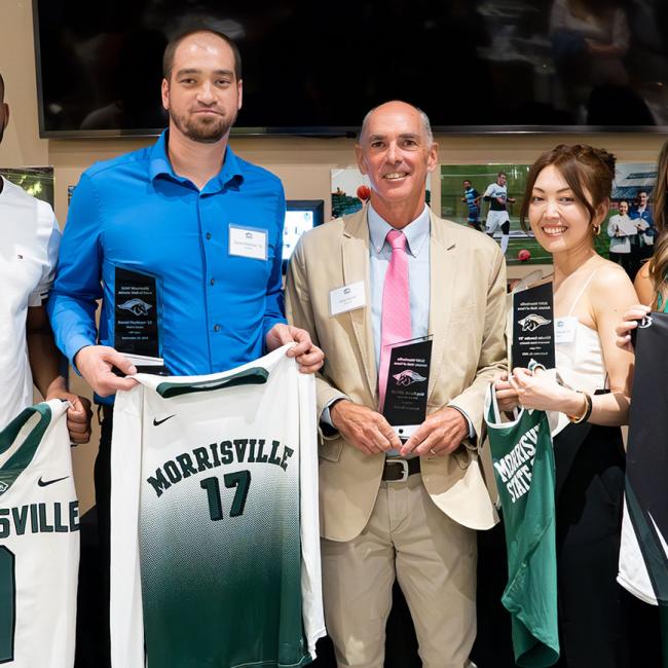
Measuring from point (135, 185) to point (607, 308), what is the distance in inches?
52.8

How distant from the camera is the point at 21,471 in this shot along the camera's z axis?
1.97m

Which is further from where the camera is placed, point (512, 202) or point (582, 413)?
point (512, 202)

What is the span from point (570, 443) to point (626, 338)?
34cm

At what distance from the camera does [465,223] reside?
3.62 metres

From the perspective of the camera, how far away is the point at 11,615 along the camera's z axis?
1983mm

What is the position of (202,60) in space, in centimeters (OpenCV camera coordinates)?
(-36, -75, 216)

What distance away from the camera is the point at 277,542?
2.12 metres

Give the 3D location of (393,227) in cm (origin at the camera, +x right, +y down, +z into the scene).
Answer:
(18, -32, 236)

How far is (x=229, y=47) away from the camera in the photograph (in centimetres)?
221

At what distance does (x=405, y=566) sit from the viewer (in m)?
2.29

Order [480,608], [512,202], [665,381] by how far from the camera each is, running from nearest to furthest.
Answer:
1. [665,381]
2. [480,608]
3. [512,202]

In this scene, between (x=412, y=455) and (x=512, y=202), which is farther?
(x=512, y=202)

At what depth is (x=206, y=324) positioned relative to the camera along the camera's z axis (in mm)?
2166

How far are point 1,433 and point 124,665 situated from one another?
654 millimetres

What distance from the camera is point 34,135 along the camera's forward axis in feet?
11.9

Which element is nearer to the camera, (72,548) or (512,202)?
(72,548)

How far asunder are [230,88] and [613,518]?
1580mm

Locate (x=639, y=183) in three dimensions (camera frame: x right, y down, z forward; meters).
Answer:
(1.43, -0.70, 3.68)

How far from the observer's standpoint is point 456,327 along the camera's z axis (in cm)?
225

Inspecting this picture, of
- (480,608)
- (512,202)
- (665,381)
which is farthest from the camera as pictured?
(512,202)

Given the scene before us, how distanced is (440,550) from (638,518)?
549 mm

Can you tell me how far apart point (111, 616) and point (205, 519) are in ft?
1.06
